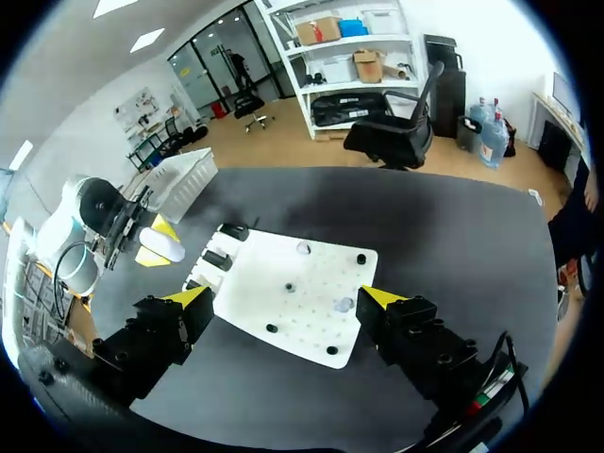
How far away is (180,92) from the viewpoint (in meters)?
3.449

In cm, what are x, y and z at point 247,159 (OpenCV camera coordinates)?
(-49.5, -68.8, 219.0)

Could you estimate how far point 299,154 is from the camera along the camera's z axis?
1.902 m

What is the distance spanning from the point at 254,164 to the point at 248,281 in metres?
1.940

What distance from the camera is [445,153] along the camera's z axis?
1.281 metres

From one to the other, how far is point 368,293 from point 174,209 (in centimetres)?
50.9

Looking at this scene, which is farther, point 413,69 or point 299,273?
point 413,69

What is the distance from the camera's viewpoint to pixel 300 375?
0.183 m

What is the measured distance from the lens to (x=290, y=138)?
7.210ft

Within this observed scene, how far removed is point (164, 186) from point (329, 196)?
677 millimetres

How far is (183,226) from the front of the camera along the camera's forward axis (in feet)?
1.486

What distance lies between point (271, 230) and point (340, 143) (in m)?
1.729

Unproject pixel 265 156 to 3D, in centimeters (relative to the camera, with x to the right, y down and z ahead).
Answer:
(-27.5, -69.5, 209.8)

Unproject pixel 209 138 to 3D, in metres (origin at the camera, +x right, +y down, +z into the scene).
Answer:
(-1.566, -1.564, 3.379)

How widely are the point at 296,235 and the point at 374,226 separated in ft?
0.403

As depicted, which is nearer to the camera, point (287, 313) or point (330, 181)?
point (287, 313)

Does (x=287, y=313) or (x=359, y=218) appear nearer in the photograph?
(x=287, y=313)

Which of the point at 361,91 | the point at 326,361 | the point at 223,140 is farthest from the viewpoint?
the point at 223,140

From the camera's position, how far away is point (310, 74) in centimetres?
165.7

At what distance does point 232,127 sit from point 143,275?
3452 millimetres

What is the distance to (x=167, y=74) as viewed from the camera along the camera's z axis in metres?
2.934

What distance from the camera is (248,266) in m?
0.304

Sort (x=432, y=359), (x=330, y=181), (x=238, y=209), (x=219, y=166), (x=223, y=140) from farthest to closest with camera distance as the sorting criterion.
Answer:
(x=223, y=140) > (x=219, y=166) > (x=238, y=209) > (x=330, y=181) > (x=432, y=359)
